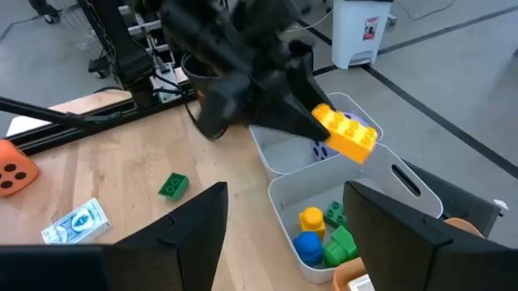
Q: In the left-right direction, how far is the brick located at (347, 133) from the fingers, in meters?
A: right: 0.070 m
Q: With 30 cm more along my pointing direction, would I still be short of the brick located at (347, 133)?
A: no
